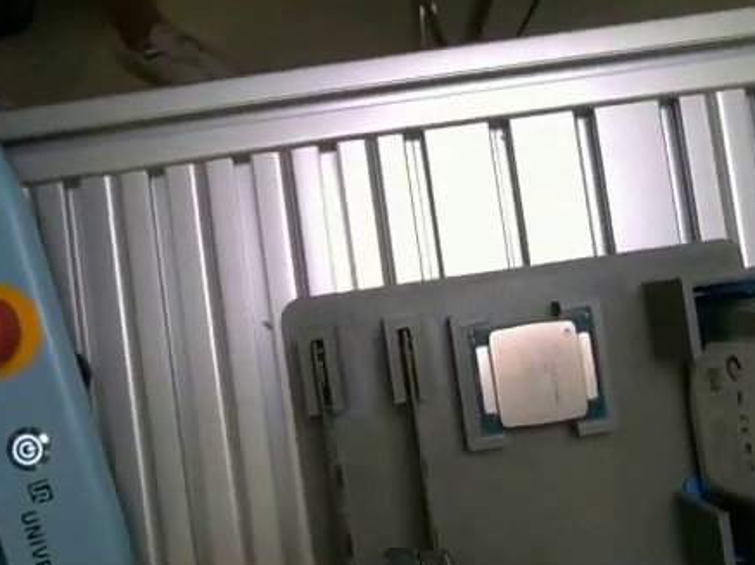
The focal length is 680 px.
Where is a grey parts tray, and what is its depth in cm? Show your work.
Position in the image: (558, 514)
Endpoints: (310, 513), (690, 459)
Size in the image = sqrt((690 - 310)**2 + (513 - 459)**2) = 384 px
Physical size ~ 16.9 cm
Depth = focal length * physical size / size in the image = 680 * 16.9 / 384 = 29.9 cm
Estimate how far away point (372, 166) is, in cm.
31.5
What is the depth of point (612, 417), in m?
0.288
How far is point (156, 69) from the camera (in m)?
1.085
